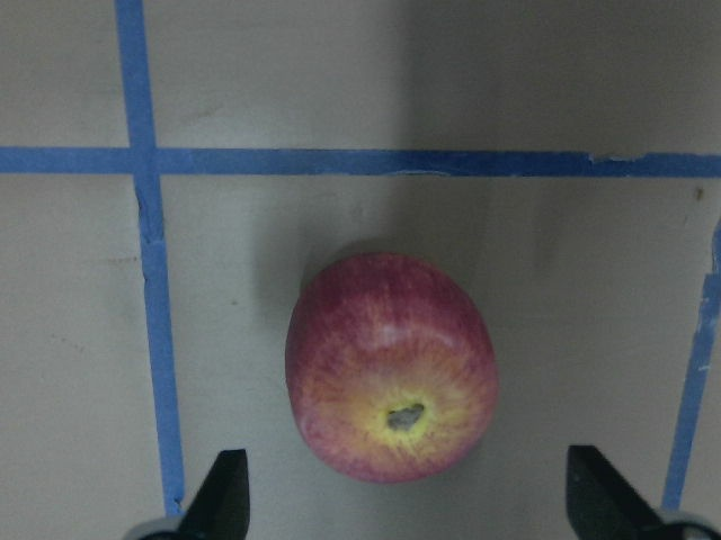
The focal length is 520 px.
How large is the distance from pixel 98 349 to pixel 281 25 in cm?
15.0

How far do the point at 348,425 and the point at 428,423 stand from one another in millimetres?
26

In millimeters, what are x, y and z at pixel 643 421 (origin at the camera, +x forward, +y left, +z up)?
(244, -131, -70)

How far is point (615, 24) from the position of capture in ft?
0.639

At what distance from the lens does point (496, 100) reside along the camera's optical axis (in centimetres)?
20.0

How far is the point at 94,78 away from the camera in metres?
0.191

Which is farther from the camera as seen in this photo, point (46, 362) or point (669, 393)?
point (669, 393)

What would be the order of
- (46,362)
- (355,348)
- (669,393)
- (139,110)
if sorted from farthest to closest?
(669,393)
(46,362)
(139,110)
(355,348)

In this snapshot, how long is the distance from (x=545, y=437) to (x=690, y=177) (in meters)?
0.129

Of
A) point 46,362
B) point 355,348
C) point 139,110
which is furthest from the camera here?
point 46,362

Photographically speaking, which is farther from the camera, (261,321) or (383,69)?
(261,321)

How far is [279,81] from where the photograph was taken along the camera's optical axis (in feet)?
0.637

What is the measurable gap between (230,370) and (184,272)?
47mm

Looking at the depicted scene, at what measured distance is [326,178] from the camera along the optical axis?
205 mm

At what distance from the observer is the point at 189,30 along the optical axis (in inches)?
7.40

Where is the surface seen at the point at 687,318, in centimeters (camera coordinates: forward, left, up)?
(23.0, -14.3, -2.1)

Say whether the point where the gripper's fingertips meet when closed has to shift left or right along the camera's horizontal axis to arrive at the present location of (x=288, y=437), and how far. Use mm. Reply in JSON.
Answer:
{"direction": "left", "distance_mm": 46}

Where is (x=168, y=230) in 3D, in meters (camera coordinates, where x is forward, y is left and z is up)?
(0.207, 0.077, 0.017)

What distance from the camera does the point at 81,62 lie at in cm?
18.9

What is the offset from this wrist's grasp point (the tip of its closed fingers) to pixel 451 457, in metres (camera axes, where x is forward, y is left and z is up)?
(0.014, -0.017, -0.004)

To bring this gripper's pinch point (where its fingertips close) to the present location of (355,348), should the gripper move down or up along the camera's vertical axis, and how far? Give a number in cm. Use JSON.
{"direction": "up", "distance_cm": 3.4}

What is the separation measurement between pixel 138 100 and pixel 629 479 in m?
0.275

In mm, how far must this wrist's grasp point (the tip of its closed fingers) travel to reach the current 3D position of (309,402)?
34

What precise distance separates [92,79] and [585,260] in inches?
8.08

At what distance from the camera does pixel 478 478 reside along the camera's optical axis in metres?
0.247

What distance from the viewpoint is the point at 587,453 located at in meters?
0.137

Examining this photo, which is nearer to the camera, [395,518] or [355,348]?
[355,348]
